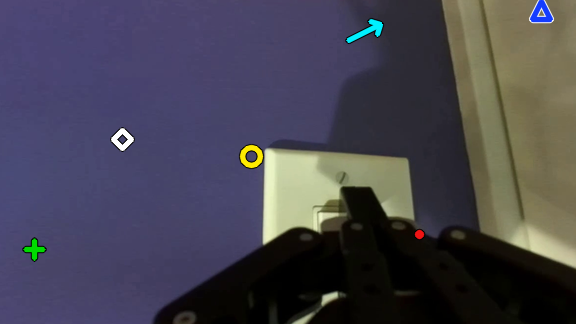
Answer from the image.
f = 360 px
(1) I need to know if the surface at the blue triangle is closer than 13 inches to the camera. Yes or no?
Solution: Yes.
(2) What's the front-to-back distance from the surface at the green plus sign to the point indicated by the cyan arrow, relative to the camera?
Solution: ~2.5 inches.
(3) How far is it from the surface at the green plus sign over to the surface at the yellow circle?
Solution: ~3.9 inches.
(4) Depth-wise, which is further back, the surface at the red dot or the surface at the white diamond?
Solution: The surface at the white diamond.
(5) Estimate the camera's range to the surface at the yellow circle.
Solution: ~7.0 inches.
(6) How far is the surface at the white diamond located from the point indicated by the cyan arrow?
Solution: ~6.1 inches.
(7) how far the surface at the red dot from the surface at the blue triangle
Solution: ~5.5 inches.
